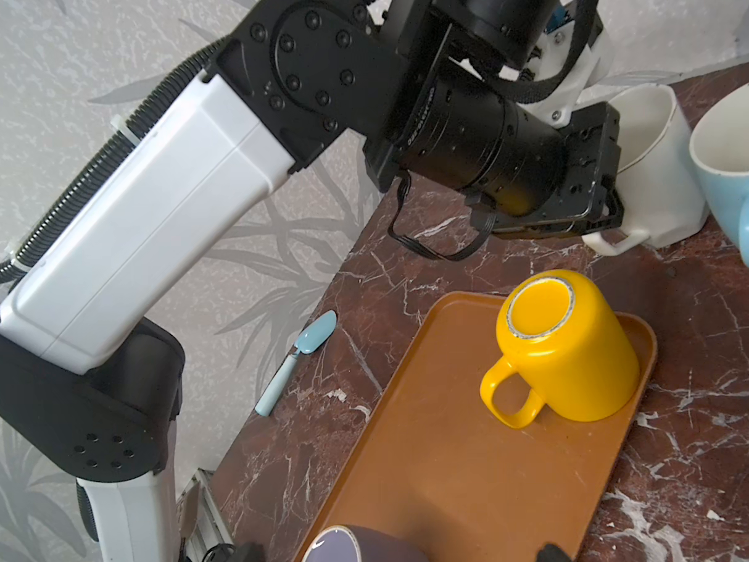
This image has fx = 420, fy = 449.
- From the gripper's fingertips, which is farther away: the tray at column 484, row 491 or the yellow mug at column 566, row 346?
- The tray
- Which side of the frame must the white mug at column 661, row 192 be shifted toward so it is in line with the gripper?
- Left
- In the wrist camera image, which vertical direction is the yellow mug at column 566, row 346 from the white mug at column 661, row 192? Reply with down or up.
- Down
